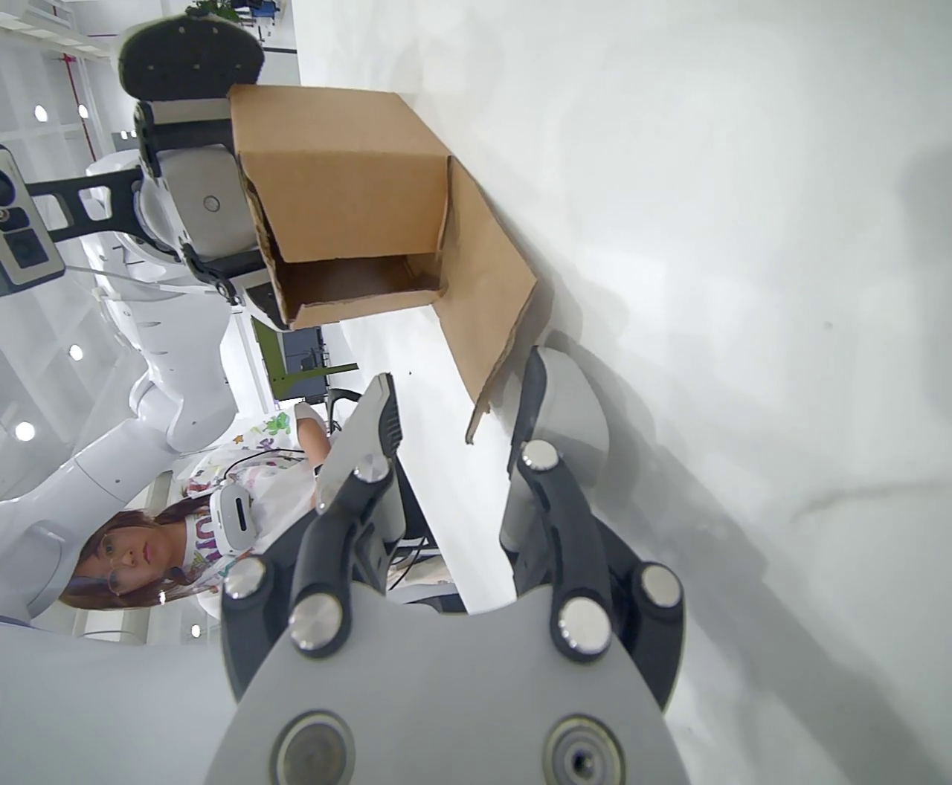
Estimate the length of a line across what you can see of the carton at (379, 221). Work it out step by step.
True size: about 9.9 cm
Opposite edges: (312, 326), (435, 136)
Apparent size = sqrt((435 - 312)^2 + (326 - 136)^2) = 226 px
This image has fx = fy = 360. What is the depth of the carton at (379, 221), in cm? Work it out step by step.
Depth = focal length * true size / apparent size = 360 * 9.9 / 226 = 15.8 cm
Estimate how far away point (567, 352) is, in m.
0.108
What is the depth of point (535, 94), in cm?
9.7
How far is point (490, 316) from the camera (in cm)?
12.7
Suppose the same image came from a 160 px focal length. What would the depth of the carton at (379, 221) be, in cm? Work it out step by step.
Depth = focal length * true size / apparent size = 160 * 9.9 / 226 = 7.0 cm
